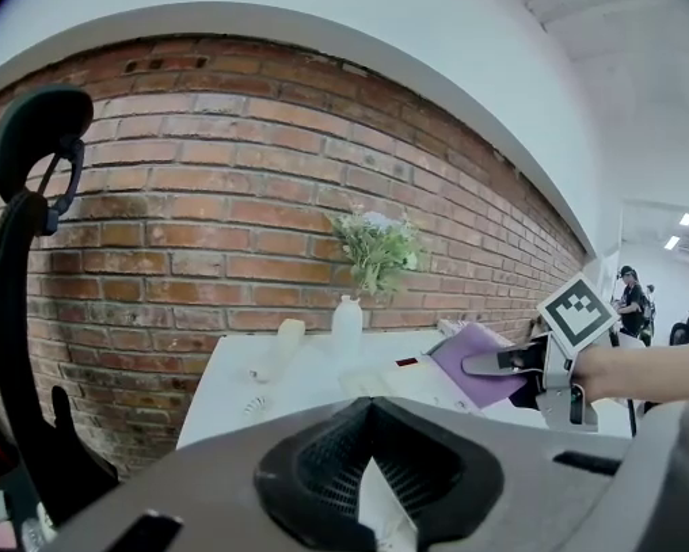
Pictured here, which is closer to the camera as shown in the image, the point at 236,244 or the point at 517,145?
the point at 236,244

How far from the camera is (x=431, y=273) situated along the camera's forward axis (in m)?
0.60

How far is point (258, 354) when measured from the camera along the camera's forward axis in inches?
14.76

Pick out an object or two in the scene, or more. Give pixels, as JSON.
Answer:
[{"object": "person", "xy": [632, 304]}]

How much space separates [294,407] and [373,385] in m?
0.12

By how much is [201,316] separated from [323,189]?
396 millimetres

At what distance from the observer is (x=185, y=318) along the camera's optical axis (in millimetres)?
398

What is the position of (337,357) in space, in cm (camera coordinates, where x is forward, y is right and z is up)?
(40.0, -1.7, -16.7)

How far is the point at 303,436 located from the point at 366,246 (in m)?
0.36

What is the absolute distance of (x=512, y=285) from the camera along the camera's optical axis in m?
0.79

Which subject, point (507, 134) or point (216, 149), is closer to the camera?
point (216, 149)

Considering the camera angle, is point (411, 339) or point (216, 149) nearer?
point (216, 149)

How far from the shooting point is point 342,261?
0.50 m

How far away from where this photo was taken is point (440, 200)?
57.0 centimetres

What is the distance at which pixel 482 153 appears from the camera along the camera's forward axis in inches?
23.67

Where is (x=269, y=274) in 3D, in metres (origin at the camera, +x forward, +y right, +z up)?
(0.450, -0.168, 0.005)

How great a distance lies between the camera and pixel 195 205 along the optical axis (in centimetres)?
37.8

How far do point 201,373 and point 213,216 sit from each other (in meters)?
0.37
